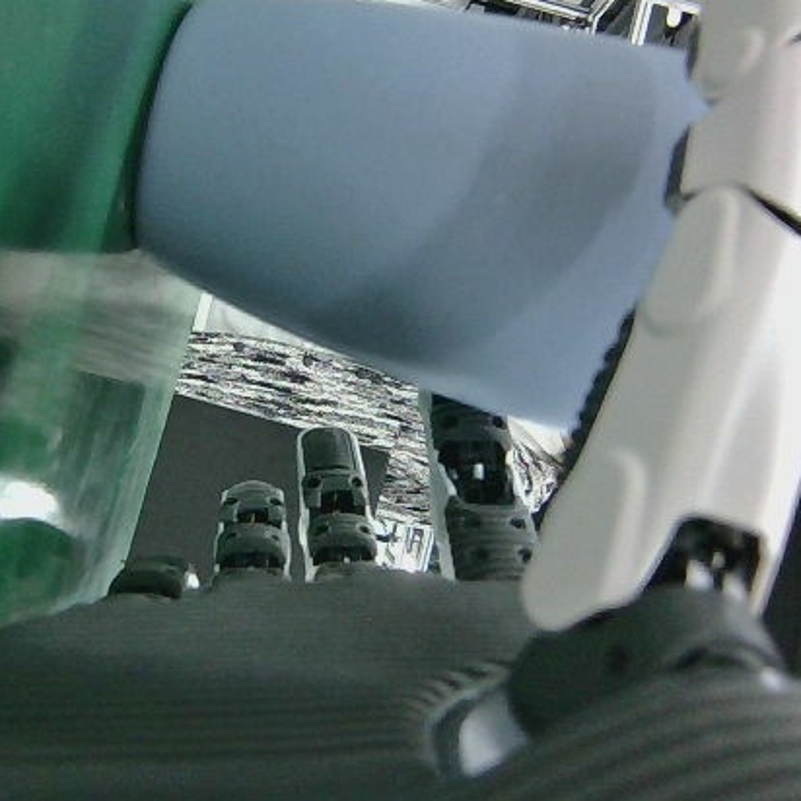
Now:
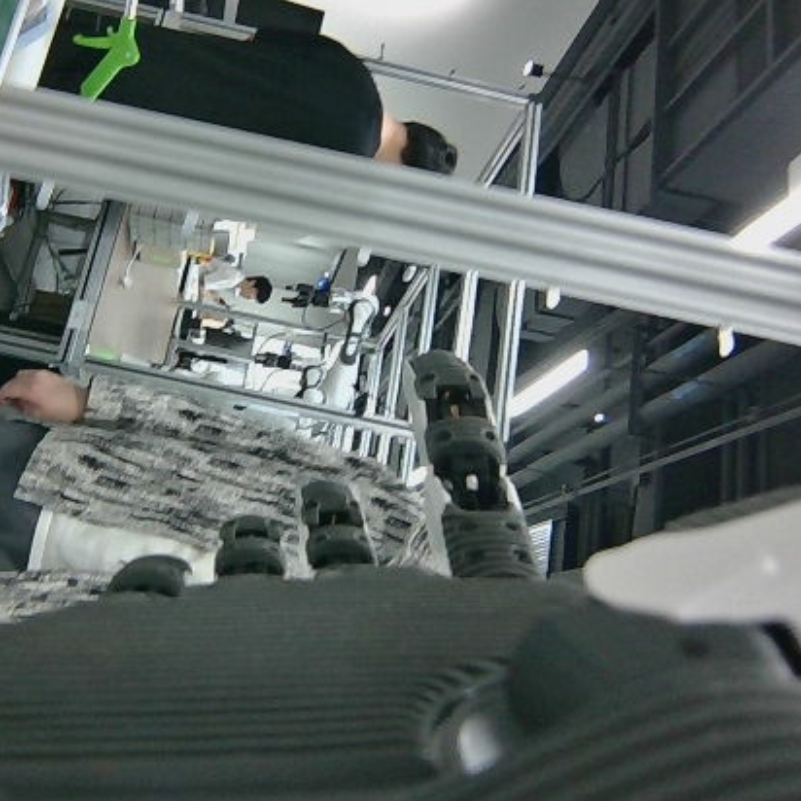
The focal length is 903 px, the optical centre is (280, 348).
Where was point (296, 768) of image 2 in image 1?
on the gripper
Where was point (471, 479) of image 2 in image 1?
on the gripper
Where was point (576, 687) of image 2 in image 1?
on the gripper
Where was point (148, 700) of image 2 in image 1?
on the gripper
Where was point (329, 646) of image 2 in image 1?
on the gripper
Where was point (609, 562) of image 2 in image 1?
on the gripper
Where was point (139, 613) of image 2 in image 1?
on the gripper
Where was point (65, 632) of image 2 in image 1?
on the gripper
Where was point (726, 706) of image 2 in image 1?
on the gripper
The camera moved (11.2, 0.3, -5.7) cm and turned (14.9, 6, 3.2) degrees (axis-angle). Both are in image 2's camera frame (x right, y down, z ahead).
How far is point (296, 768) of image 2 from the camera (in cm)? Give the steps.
Match in image 1: it moves with the camera, so can't triangulate
Depth by eye ≈ 7.5 cm
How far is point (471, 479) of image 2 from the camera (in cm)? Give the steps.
Match in image 1: it moves with the camera, so can't triangulate
Depth by eye ≈ 18.8 cm
